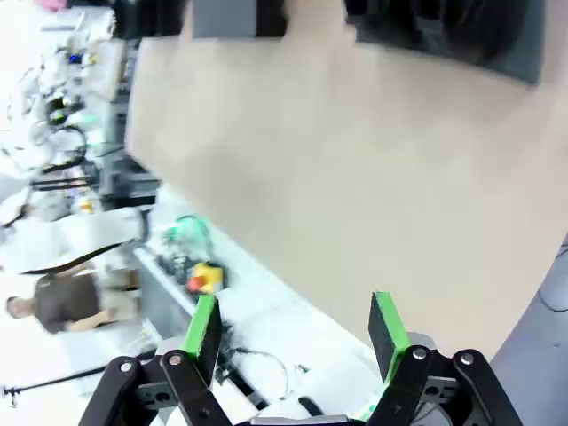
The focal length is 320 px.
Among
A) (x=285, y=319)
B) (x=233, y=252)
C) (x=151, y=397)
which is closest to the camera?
(x=151, y=397)

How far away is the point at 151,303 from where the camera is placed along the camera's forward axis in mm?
1307

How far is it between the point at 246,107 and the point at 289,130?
123mm

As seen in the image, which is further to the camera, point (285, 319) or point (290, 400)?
point (285, 319)

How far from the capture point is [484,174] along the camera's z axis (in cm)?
31.5

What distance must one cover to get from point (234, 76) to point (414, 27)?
402mm

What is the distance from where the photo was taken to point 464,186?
0.334 metres

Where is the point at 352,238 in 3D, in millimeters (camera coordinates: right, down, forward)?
(99, 27, 457)

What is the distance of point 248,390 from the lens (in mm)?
954

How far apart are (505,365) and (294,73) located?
150.4 cm

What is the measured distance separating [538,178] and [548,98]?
0.299 ft

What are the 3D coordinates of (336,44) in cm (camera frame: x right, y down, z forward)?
(7.8, -26.1, 42.6)

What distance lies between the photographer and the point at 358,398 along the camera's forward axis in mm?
554

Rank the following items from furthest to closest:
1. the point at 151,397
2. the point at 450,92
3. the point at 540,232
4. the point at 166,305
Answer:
the point at 166,305 > the point at 450,92 > the point at 540,232 > the point at 151,397

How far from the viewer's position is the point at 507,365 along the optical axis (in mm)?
1120

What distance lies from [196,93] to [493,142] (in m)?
0.626

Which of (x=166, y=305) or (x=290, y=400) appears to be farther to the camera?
(x=166, y=305)

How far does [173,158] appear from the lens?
80.3 cm

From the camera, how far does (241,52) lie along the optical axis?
1.868ft

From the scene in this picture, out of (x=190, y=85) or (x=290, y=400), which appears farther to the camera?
(x=190, y=85)

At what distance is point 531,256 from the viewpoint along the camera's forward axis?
0.283m

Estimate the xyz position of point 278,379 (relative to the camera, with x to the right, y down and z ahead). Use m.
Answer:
(-0.018, 0.454, 0.835)

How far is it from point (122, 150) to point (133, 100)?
1097 millimetres
